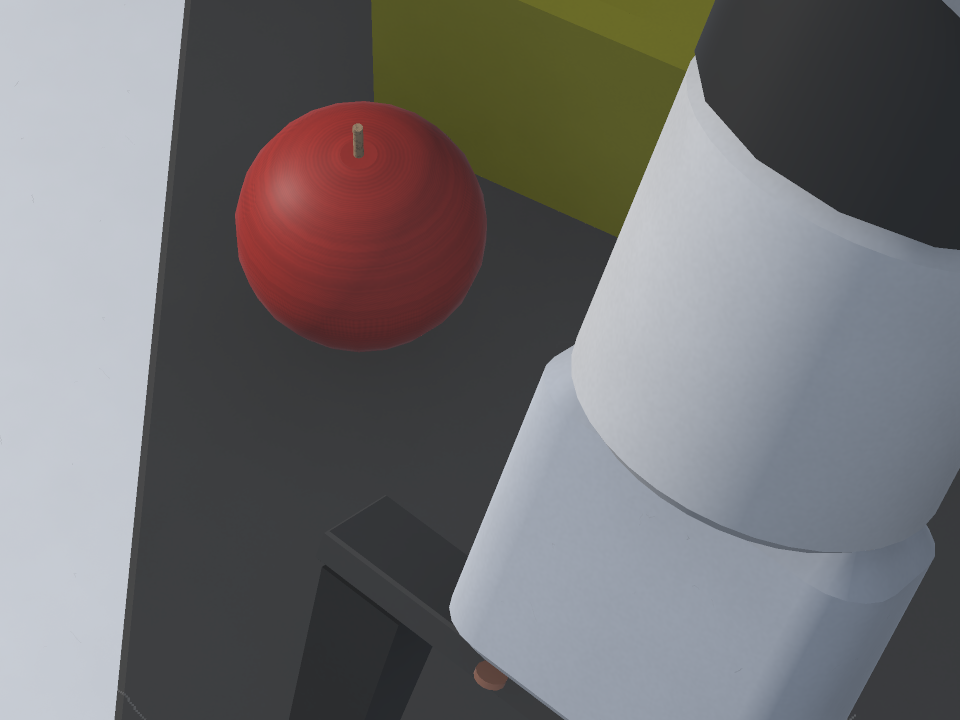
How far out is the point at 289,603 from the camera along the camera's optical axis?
649 millimetres

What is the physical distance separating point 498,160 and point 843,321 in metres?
0.392

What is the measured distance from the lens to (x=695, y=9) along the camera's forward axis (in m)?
0.754

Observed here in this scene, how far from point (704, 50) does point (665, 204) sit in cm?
2.0

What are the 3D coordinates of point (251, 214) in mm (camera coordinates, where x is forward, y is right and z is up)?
(660, -56, 35)

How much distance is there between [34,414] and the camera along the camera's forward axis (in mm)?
1573

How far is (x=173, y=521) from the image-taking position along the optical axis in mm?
662

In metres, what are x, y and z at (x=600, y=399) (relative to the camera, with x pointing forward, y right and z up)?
(0.354, 0.016, -0.005)

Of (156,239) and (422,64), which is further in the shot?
(156,239)

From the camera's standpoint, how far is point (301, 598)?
0.650m

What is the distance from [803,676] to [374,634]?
0.078 metres

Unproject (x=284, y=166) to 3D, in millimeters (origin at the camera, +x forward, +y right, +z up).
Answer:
(657, -47, 47)

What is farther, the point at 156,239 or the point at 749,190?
the point at 156,239

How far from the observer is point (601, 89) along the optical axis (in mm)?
669

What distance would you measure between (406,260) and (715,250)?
322 millimetres

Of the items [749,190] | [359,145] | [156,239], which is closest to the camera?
[749,190]

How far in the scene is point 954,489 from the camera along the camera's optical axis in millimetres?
670

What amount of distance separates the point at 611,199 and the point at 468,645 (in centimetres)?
31.2

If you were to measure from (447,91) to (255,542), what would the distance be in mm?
130

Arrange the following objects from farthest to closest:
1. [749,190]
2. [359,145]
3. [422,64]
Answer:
1. [422,64]
2. [359,145]
3. [749,190]

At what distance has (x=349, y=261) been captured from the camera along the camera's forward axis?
648 mm

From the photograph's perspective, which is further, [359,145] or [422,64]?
[422,64]

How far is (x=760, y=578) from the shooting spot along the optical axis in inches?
14.18
